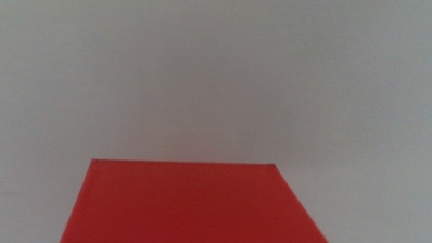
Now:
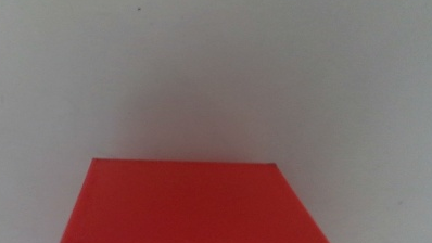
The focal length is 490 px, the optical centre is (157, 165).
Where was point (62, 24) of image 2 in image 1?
out of view
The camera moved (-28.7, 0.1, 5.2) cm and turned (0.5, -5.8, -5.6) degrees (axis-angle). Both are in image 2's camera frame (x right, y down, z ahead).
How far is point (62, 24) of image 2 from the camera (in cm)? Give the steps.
In image 1: out of view, so can't triangulate
Depth ≈ 13.7 cm
